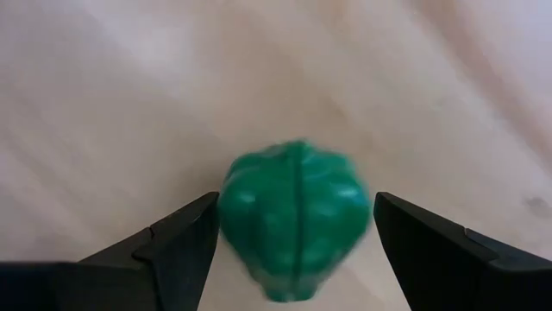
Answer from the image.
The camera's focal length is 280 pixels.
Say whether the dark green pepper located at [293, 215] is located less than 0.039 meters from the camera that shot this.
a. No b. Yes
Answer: a. No
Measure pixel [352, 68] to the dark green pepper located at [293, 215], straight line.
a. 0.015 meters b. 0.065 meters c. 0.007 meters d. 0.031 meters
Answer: b. 0.065 meters
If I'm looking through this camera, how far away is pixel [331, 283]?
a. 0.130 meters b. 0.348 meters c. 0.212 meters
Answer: a. 0.130 meters
